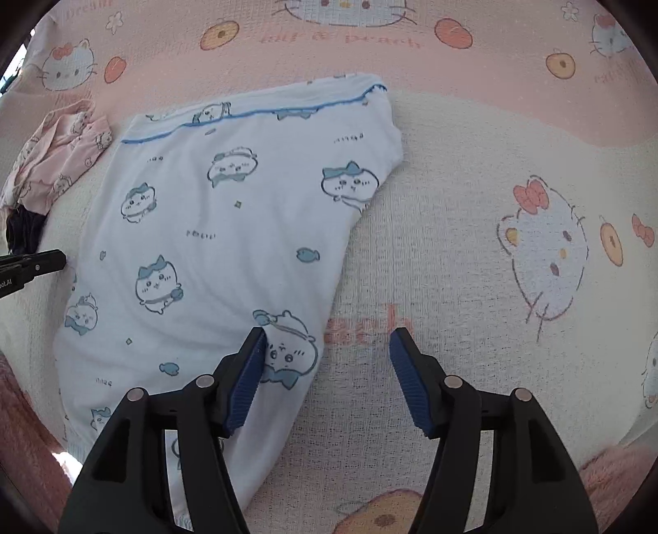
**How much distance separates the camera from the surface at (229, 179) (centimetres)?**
Looking through the camera, the surface at (229, 179) is about 15.4cm away.

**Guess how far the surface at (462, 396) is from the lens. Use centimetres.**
Seen from the camera, the surface at (462, 396) lies at a depth of 6.9cm.

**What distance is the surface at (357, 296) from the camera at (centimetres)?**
Looking through the camera, the surface at (357, 296) is about 13.3cm away.

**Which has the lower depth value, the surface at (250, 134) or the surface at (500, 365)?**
Of the surface at (500, 365) and the surface at (250, 134), the one nearer the lens is the surface at (500, 365).

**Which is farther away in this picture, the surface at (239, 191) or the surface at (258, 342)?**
Looking at the surface at (239, 191) and the surface at (258, 342), the one further back is the surface at (239, 191).

